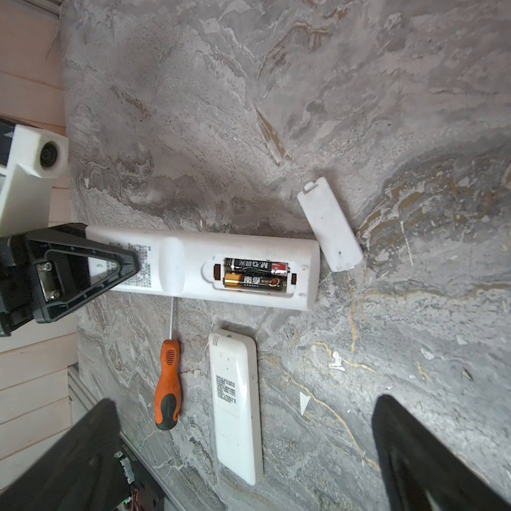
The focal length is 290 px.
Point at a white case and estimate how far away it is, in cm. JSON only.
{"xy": [234, 366], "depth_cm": 25.9}
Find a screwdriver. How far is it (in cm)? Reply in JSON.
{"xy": [169, 389], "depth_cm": 33.7}
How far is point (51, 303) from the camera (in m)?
0.210
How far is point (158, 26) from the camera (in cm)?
32.4
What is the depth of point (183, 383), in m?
0.352
